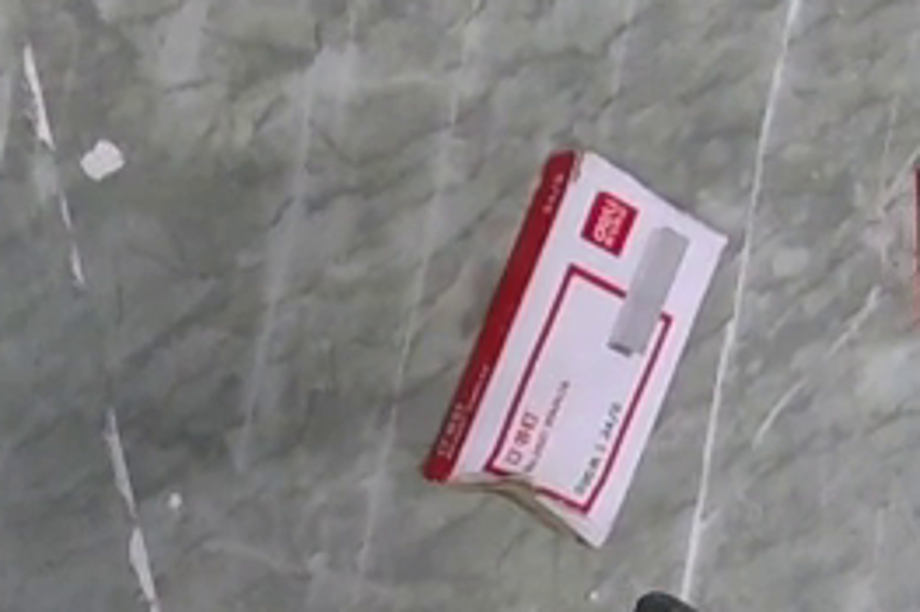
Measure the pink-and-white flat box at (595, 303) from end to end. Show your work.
Real size ≈ 6.5 cm
Opposite edges: (518, 498), (644, 183)
Size in the image = √((644 - 518)² + (498 - 183)²) = 339 px
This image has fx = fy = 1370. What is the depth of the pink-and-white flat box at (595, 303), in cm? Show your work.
Distance = focal length · real size / size in the image = 1370 · 6.5 / 339 = 26.3 cm
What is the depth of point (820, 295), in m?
0.297
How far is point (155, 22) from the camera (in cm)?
23.2
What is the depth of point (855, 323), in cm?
30.2
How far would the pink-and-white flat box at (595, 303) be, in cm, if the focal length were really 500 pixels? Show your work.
Distance = focal length · real size / size in the image = 500 · 6.5 / 339 = 9.6 cm
